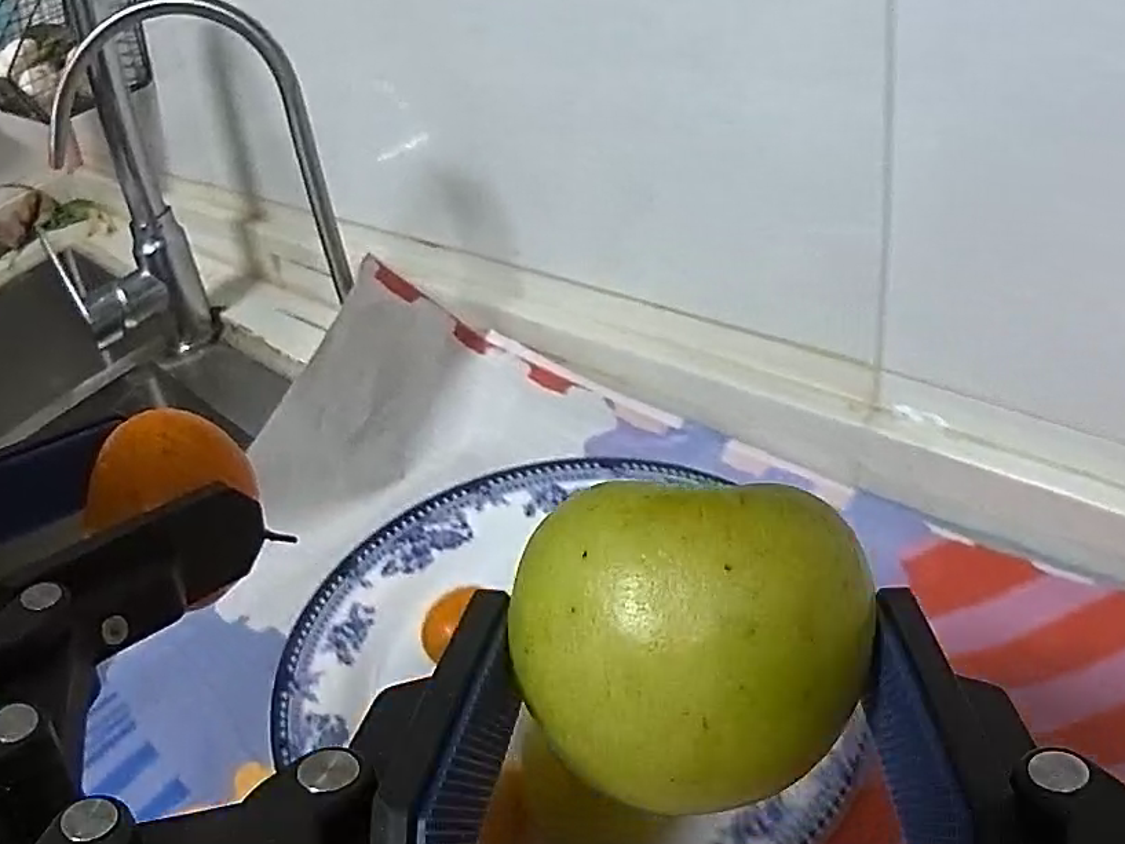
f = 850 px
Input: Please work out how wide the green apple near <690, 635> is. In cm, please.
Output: ~4.7 centimetres.
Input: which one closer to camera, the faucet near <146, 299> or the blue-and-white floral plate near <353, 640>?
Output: The blue-and-white floral plate.
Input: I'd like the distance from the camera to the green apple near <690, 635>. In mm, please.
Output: ~96 millimetres.
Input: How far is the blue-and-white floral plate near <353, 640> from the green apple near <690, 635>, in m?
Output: ~0.254 metres.
